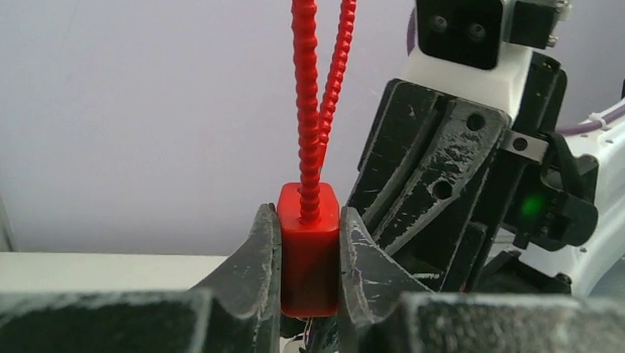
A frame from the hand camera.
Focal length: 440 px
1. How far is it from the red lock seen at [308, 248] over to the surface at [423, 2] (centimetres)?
about 12.8 cm
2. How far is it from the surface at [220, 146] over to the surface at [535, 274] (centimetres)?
about 48.1 cm
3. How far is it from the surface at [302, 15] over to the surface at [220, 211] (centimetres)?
about 66.4 cm
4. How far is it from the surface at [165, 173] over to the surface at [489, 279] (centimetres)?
about 52.6 cm
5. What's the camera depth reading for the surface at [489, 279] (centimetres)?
about 37.4 cm
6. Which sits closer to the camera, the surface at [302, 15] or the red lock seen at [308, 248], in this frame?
the surface at [302, 15]
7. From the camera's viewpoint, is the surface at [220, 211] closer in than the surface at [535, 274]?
no
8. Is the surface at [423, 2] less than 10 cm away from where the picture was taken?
no
